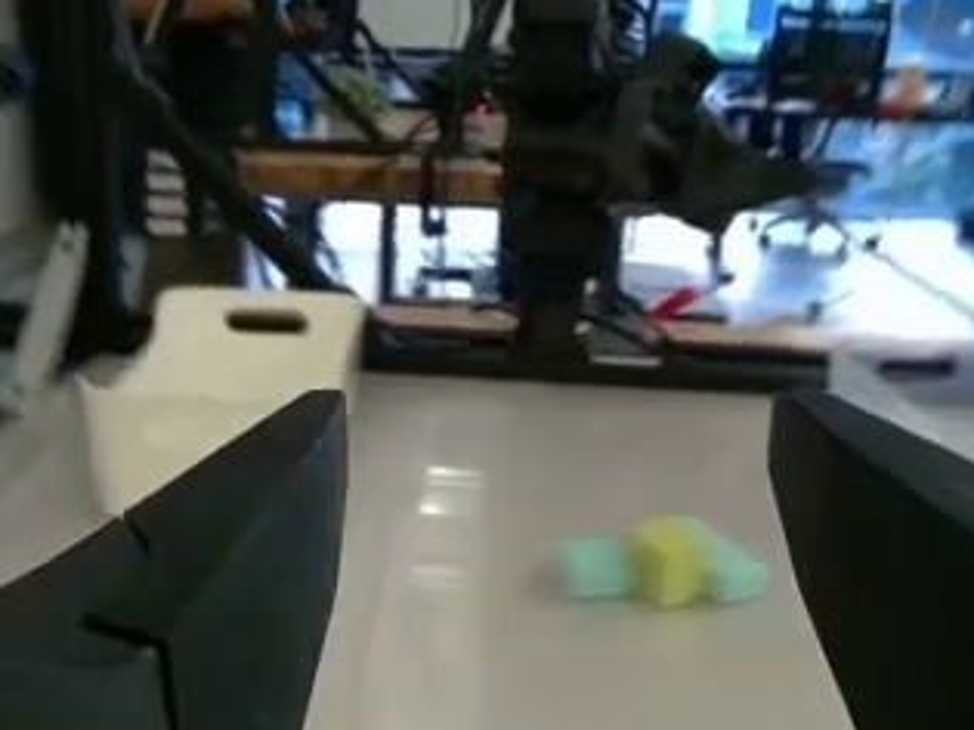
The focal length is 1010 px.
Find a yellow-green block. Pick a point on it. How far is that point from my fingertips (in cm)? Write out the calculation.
Where the fingertips would meet: at (585, 439), depth: about 10.9 cm
Yellow-green block: at (669, 539), depth: about 49.9 cm
Forward = object depth - fingertip depth = 49.9 - 10.9 = 39.0 cm
Right of the fingertips: about 8.0 cm
Down from the fingertips: about 11.6 cm
Distance = sqrt(forward^2 + right^2 + down^2) = sqrt(39.0^2 + 8.0^2 + 11.6^2) = 41.5 cm
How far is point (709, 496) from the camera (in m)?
0.602
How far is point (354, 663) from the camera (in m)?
0.436
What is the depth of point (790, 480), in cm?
10.1
